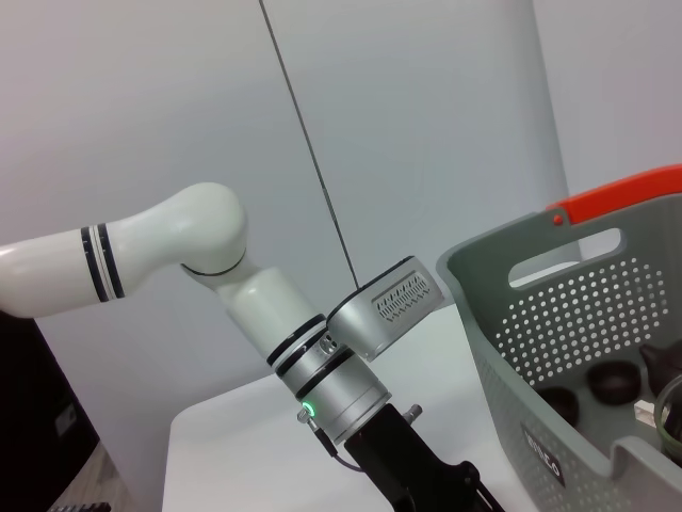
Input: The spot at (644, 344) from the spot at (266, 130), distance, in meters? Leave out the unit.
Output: 0.472
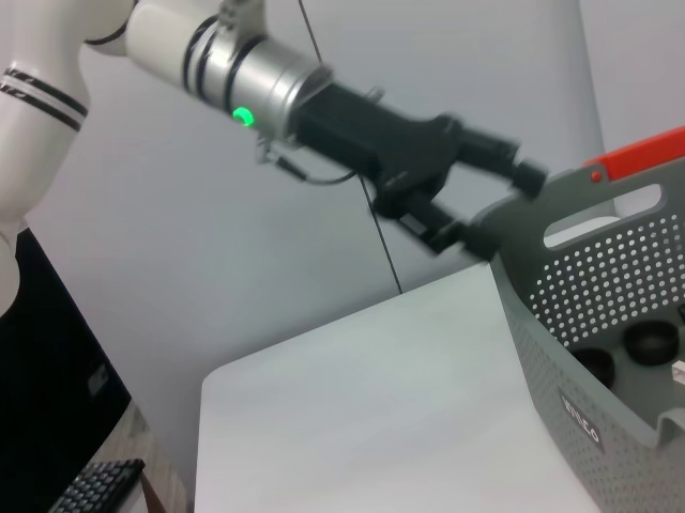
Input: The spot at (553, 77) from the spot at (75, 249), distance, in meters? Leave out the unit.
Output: 0.621
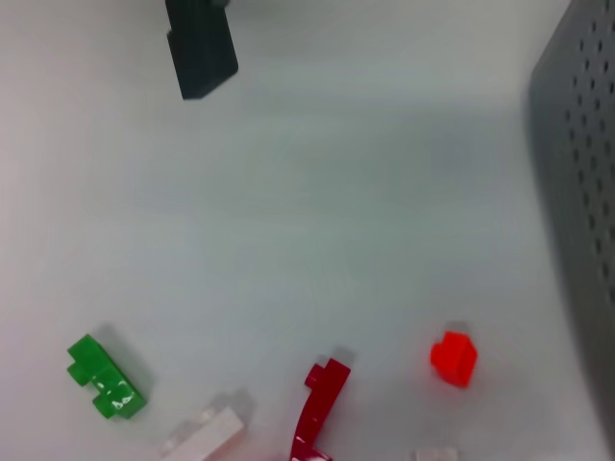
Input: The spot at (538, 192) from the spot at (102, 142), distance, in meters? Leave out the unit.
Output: 0.199
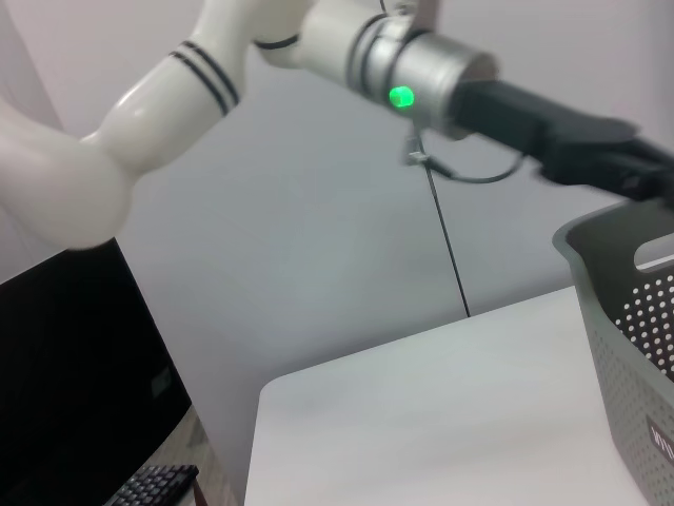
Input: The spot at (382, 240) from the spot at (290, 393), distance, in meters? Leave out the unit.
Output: 0.222
